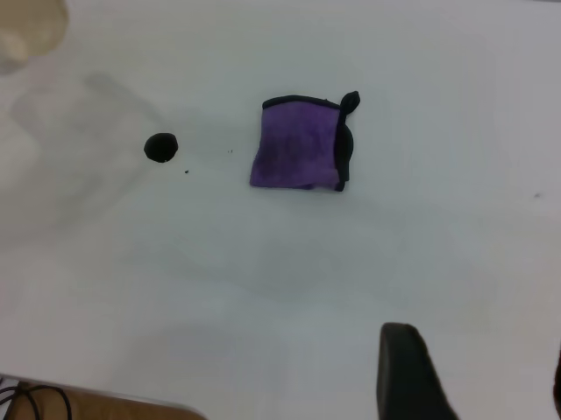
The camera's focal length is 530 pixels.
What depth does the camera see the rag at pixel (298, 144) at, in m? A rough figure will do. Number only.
0.59
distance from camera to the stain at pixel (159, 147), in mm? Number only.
610
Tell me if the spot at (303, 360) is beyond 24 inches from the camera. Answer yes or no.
no
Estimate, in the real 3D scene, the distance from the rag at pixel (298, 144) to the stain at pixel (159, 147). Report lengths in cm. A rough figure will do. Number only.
16
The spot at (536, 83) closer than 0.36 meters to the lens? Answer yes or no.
no
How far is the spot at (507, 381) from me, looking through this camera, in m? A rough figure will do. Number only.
0.46
